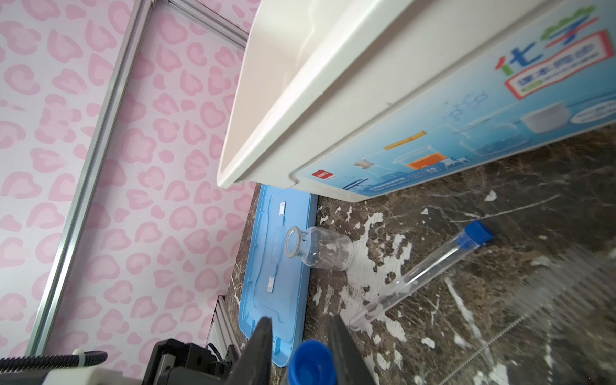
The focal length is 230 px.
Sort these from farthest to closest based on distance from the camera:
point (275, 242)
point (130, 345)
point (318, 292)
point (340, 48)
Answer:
point (130, 345)
point (275, 242)
point (318, 292)
point (340, 48)

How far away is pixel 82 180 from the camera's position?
0.524 metres

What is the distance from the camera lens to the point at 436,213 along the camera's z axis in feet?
0.709

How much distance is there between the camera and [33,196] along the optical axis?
50.7 cm

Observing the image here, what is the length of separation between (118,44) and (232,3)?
30.4 centimetres

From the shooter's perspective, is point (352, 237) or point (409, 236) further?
point (352, 237)

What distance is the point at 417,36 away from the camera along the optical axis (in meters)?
0.088

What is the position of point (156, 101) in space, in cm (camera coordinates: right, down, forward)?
(-41.3, -23.2, 61.4)

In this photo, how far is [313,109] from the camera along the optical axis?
0.125 m

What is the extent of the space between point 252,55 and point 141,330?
0.748m

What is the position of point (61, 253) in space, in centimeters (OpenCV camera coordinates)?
(-57.6, 13.3, 50.9)

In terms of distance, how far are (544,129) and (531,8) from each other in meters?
0.092

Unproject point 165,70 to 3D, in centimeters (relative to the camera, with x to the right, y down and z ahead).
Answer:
(-39.0, -31.2, 62.0)

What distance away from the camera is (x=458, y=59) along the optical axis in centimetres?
9.9

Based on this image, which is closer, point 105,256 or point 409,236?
point 409,236

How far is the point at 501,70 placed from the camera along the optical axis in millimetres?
103

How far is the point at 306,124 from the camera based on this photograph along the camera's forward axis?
0.451 feet

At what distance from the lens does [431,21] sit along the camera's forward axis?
83 mm

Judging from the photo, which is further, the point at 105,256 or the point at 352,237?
the point at 105,256

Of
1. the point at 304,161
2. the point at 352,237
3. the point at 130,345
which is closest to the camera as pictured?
the point at 304,161

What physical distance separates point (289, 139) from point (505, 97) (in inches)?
4.50

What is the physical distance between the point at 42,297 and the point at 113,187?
0.273 metres

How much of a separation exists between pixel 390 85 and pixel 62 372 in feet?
0.641
